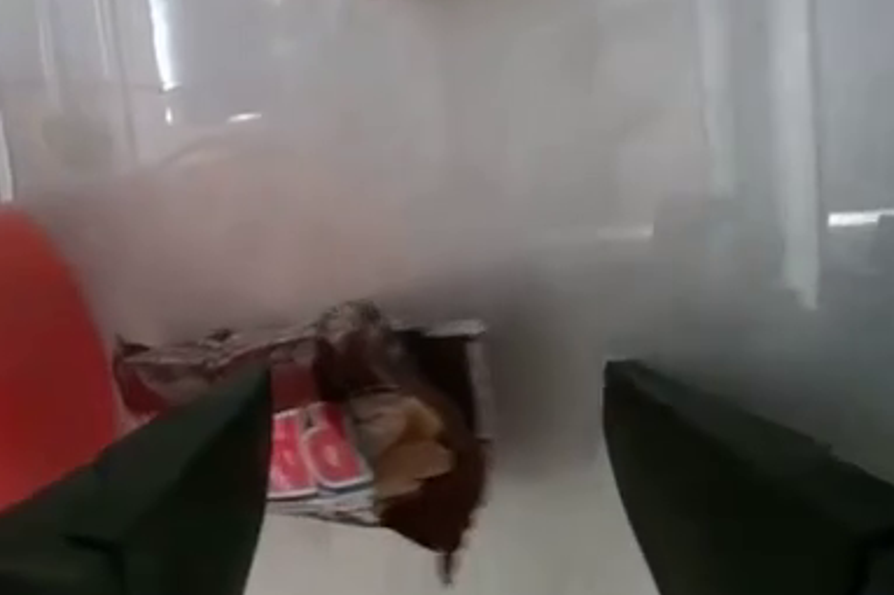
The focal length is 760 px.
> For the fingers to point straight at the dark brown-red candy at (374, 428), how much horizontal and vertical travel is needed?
left 1.1 centimeters, down 1.0 centimeters
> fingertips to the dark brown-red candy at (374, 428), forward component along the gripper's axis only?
1.0 centimeters
